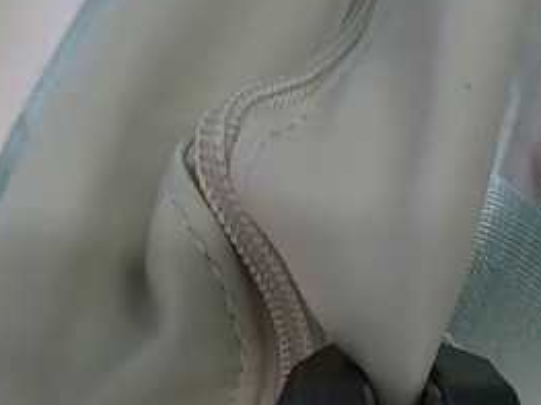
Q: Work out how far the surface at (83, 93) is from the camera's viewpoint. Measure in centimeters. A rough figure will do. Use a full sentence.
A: From the lens, the surface at (83, 93) is about 11 cm away.
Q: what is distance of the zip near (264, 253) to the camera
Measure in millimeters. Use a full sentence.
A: Relative to the camera, the zip near (264, 253) sits at a depth of 93 mm.
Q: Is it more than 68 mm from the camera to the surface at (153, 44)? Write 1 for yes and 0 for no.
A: 1
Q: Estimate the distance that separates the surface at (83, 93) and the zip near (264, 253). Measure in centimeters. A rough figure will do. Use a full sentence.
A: The surface at (83, 93) and the zip near (264, 253) are 4 cm apart.
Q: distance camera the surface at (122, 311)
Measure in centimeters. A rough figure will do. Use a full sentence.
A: The surface at (122, 311) has a depth from the camera of 10 cm.
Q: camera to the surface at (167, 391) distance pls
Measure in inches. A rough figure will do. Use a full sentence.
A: In camera coordinates, the surface at (167, 391) has a depth of 4 in.
